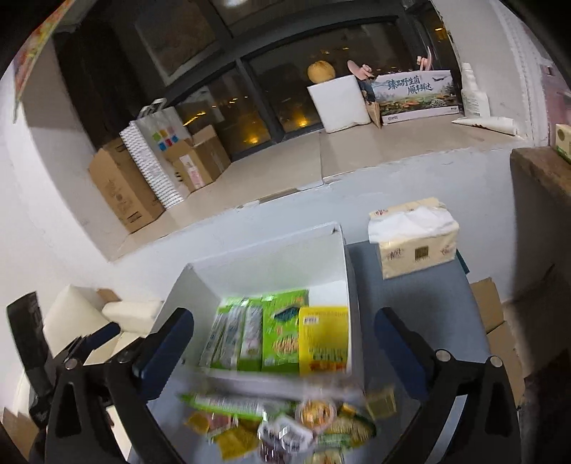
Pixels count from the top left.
**Who's farther from the camera here, point (x=325, y=171) or point (x=334, y=261)?**
The farther one is point (x=325, y=171).

**Give a pixel on a white box, and its distance along the optical axis in mm.**
(x=271, y=257), 347 mm

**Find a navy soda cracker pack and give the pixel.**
The camera can't see the navy soda cracker pack from here.

**Which one is more in the foreground, the tissue pack or point (x=94, y=250)?**
The tissue pack is the nearer one.

**does the camera sit more than 800 mm from point (x=333, y=88)
Yes or no?**
no

